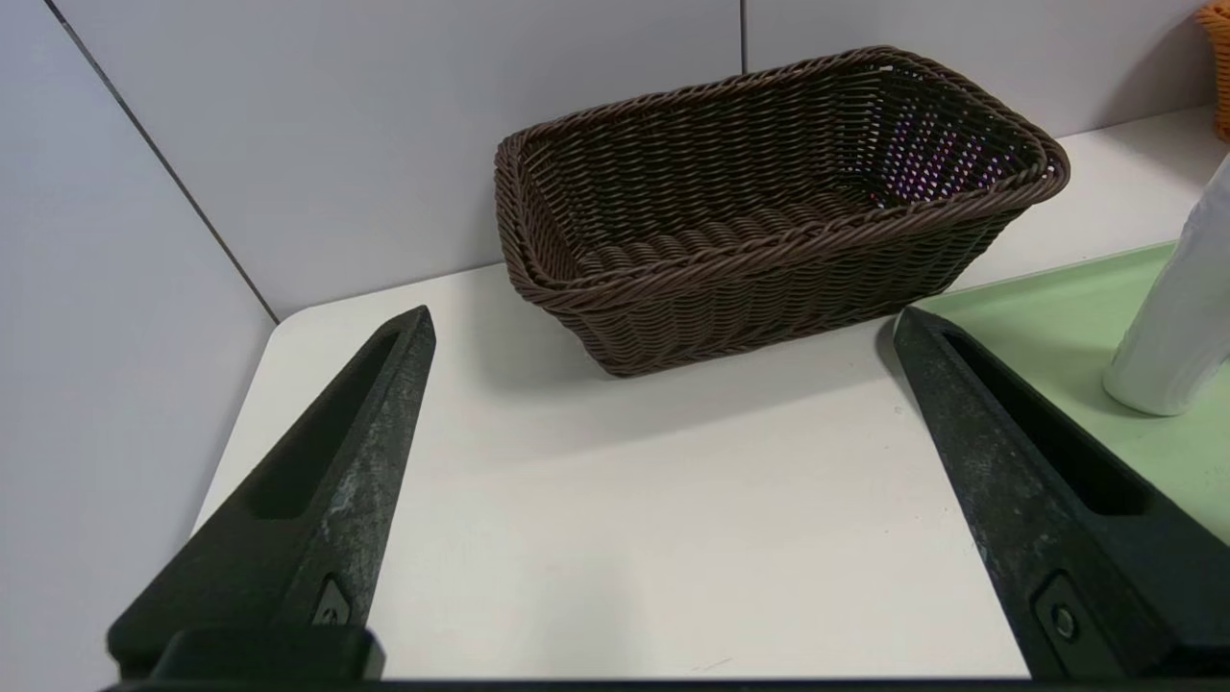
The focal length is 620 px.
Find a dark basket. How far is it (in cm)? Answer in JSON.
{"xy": [736, 212], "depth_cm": 48.1}
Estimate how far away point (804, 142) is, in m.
0.463
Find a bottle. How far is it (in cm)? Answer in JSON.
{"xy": [1172, 354], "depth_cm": 28.0}
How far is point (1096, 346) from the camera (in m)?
0.338
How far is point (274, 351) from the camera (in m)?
0.478
